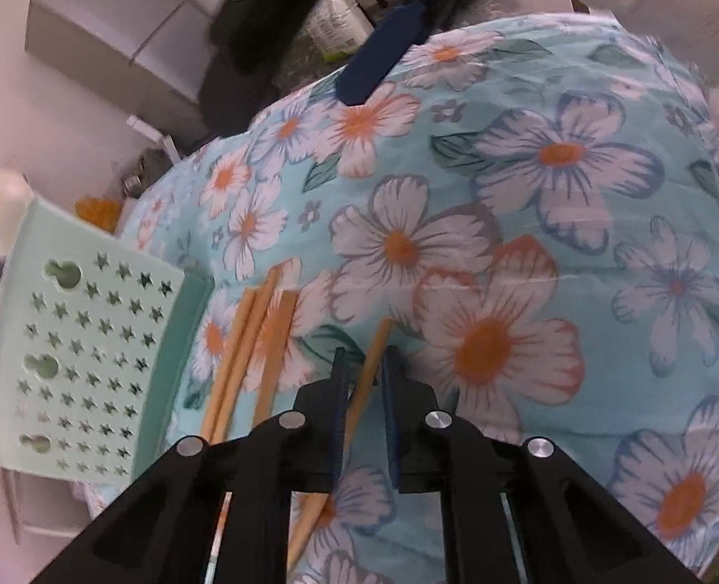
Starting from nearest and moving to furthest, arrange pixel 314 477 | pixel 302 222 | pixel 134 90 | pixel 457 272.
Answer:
pixel 314 477
pixel 457 272
pixel 302 222
pixel 134 90

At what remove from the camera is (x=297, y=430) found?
0.07m

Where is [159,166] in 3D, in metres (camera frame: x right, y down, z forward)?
(-1.235, -0.752, 1.663)

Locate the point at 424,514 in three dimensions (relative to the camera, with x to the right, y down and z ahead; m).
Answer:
(0.021, 0.074, 0.090)

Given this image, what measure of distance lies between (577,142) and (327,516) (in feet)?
0.57

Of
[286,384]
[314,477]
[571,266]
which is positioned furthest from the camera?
[286,384]

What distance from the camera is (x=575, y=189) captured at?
0.307 ft

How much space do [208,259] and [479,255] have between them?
0.631ft

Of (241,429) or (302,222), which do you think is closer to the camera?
(241,429)

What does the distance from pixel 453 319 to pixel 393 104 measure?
12.5 centimetres

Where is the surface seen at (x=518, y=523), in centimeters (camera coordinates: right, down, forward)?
(3.4, 5.1, 5.3)

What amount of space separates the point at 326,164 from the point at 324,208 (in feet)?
0.10

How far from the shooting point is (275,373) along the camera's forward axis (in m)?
0.15

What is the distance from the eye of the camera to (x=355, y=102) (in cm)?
13.8

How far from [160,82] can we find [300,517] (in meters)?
2.02

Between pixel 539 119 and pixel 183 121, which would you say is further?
pixel 183 121

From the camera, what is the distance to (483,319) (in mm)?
103

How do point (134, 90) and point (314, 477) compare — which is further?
point (134, 90)

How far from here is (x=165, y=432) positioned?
194 millimetres

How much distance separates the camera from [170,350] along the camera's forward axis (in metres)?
0.20

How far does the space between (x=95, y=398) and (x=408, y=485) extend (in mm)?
207

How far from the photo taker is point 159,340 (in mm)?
193

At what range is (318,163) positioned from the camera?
0.18 m
